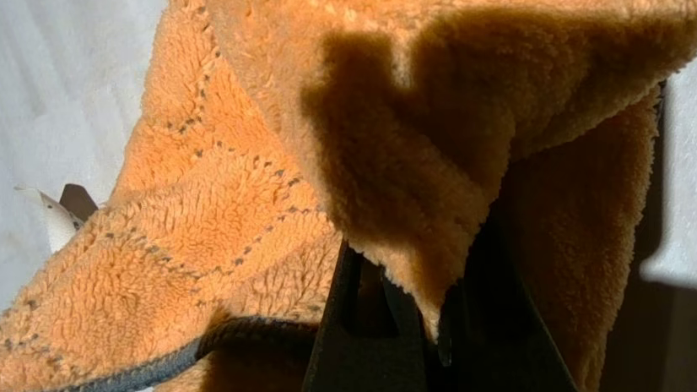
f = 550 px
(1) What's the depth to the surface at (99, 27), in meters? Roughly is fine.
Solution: Maybe 0.16 m.
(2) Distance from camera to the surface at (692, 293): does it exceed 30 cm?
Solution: No
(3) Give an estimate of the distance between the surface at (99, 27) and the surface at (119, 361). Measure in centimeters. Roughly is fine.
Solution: Approximately 9 cm.
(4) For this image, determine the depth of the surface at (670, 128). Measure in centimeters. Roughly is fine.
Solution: It's about 13 cm away.
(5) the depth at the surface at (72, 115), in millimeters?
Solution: 162 mm.
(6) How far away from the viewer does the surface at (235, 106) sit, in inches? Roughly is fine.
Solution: Looks like 5 in.
